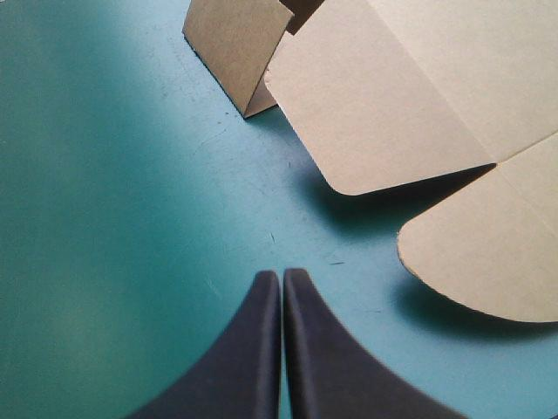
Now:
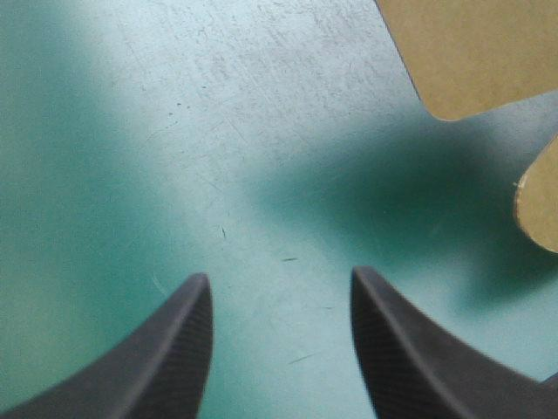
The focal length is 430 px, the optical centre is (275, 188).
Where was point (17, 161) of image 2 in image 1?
[79, 170]
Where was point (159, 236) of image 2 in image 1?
[212, 239]
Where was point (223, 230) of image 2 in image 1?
[272, 234]
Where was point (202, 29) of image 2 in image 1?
hidden
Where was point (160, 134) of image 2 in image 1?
[210, 142]
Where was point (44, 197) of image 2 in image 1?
[105, 203]
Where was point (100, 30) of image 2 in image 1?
[151, 43]
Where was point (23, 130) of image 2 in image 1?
[84, 140]
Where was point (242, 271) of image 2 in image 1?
hidden
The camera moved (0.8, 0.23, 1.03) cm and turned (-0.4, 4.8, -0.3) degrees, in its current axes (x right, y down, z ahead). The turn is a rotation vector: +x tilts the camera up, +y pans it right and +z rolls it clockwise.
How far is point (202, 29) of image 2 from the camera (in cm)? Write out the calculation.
In image 1: hidden, so can't triangulate
Depth by eye ≈ 46.3 cm
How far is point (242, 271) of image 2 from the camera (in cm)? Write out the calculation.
In image 1: hidden, so can't triangulate
Depth by eye ≈ 28.7 cm
